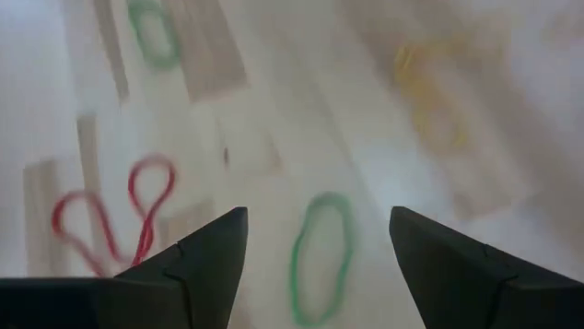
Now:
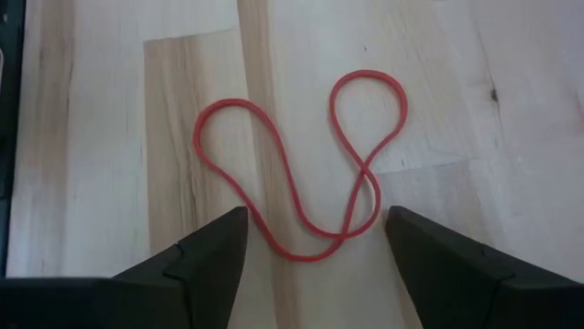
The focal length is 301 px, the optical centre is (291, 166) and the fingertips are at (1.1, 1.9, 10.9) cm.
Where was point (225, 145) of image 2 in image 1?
[71, 220]
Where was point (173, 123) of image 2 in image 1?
[42, 222]
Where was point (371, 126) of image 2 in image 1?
[153, 191]
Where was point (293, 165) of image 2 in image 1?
[110, 224]
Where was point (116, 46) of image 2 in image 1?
[6, 175]
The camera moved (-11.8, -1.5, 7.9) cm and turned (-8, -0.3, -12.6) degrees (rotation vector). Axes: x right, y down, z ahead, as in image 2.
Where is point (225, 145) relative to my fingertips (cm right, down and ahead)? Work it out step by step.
Same point in image 1: (71, 220)
Lens distortion: small
With the camera's turn undone = (71, 220) rotated by (8, 0.3, 12.6) degrees = (72, 129)
Parallax in x = 72 − 225 = -153 px
Pixels from centre = 72 − 291 = -219 px
Depth = (focal length × move right − pixels from centre × move ahead) ÷ parallax = (301 × (-11.8) − (-219) × 7.9) ÷ (-153) = (-3551.8 − (-1730.1)) ÷ (-153) = -1821.7 ÷ (-153) = 11.9 cm
Right of the camera = (x − centre x) × depth ÷ focal length = (225 − 291) × 11.9 ÷ 301 = -2.6 cm
Down from the camera = (y − centre y) × depth ÷ focal length = (145 − 166) × 11.9 ÷ 301 = -0.8 cm
From the fingertips = (right, down, depth) − fingertips = (-2.6, -0.8, 11.9) − (1.1, 1.9, 10.9) = (-3.7, -2.7, 1.0) cm
Is that point where the fingertips would close? no
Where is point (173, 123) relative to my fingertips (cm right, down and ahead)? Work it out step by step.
Same point in image 1: (42, 222)
Lens distortion: small
With the camera's turn undone = (42, 222) rotated by (8, 0.3, 12.6) degrees = (44, 125)
Parallax in x = 44 − 173 = -129 px
Pixels from centre = 44 − 291 = -247 px
Depth = (focal length × move right − pixels from centre × move ahead) ÷ parallax = (301 × (-11.8) − (-247) × 7.9) ÷ (-129) = (-3551.8 − (-1951.3)) ÷ (-129) = -1600.5 ÷ (-129) = 12.4 cm
Right of the camera = (x − centre x) × depth ÷ focal length = (173 − 291) × 12.4 ÷ 301 = -4.9 cm
Down from the camera = (y − centre y) × depth ÷ focal length = (123 − 166) × 12.4 ÷ 301 = -1.8 cm
From the fingertips = (right, down, depth) − fingertips = (-4.9, -1.8, 12.4) − (1.1, 1.9, 10.9) = (-6.0, -3.7, 1.5) cm
Is that point where the fingertips would close? no
